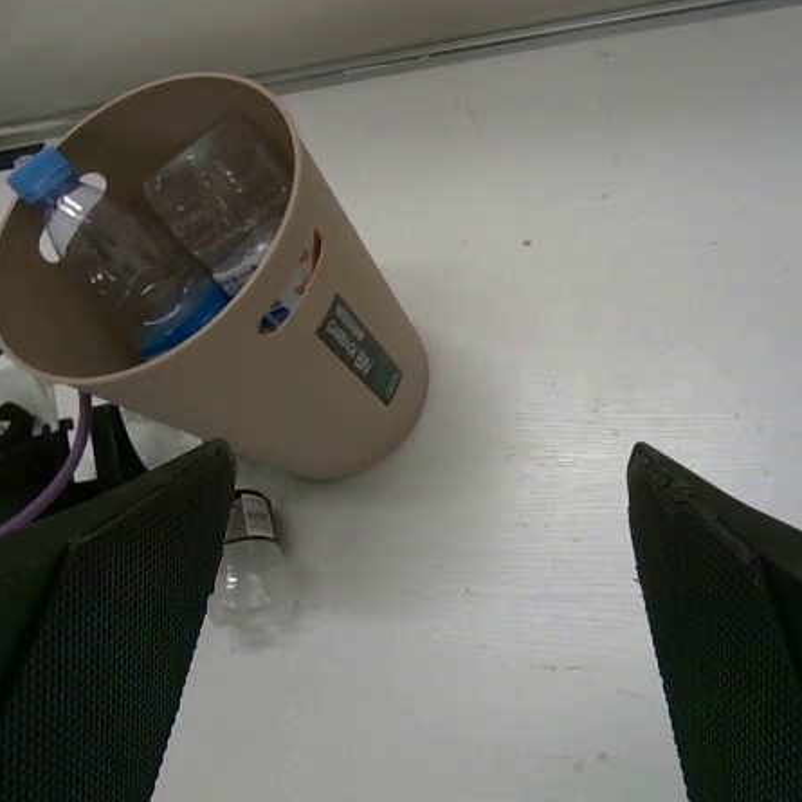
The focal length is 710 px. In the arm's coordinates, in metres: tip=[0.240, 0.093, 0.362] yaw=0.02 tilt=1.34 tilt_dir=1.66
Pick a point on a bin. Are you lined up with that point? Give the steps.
Bin: at (269, 325)
Going straight down, the gripper lands at: (611, 627)
Gap right in the image ≈ -0.136 m
Gap up in the image ≈ 0.128 m
Image right, in the arm's axes = (cos(yaw), sin(yaw)) = (cos(0.02), sin(0.02)) = (1.000, 0.020)
Image up, in the arm's axes = (-sin(yaw), cos(yaw)) = (-0.020, 1.000)
Move = gap right × image right + gap up × image up = -0.136 × (1.000, 0.020) + 0.128 × (-0.020, 1.000) = (-0.139, 0.125) m
Goal = tip + move = (0.240, 0.093) + (-0.139, 0.125) = (0.101, 0.218) m
Length of the move = √((-0.139)² + 0.125²) = 0.187 m
Lined up (within 0.02 m)? 0.187 ≥ 0.02, so no
